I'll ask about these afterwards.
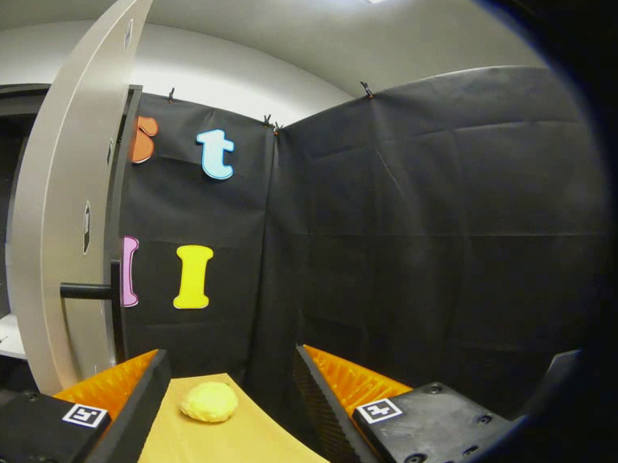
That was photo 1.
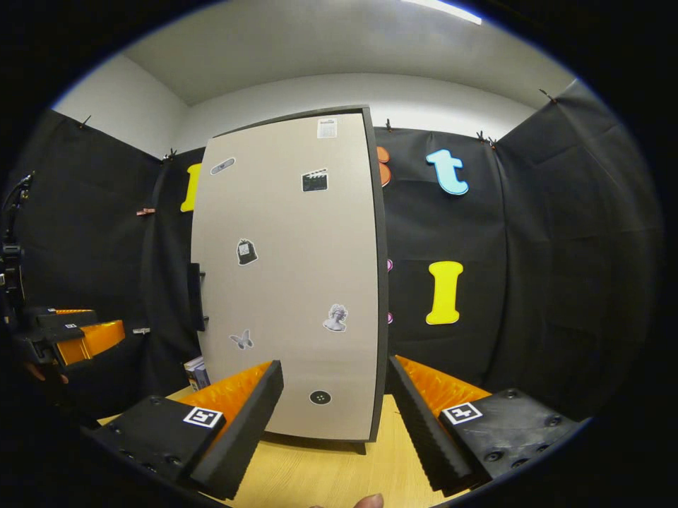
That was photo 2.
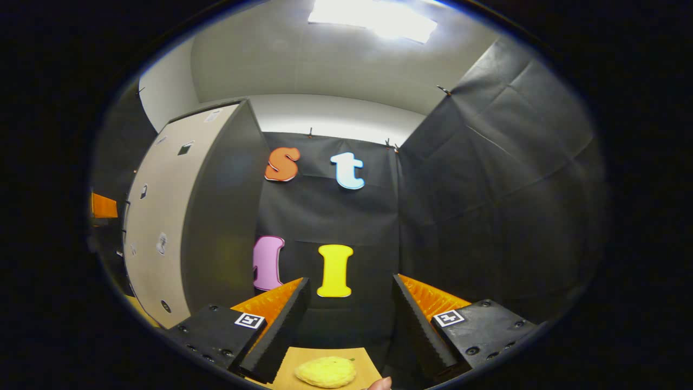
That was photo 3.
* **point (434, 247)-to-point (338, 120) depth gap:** 60.3 centimeters.
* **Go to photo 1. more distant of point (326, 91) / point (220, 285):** Point (326, 91).
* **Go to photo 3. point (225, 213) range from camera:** 34.2 centimeters.
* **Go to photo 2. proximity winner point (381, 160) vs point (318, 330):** Point (318, 330).
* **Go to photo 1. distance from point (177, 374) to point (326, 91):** 222.5 centimeters.
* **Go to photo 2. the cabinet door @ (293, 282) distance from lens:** 35.8 centimeters.
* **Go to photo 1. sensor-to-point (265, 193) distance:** 115.6 centimeters.
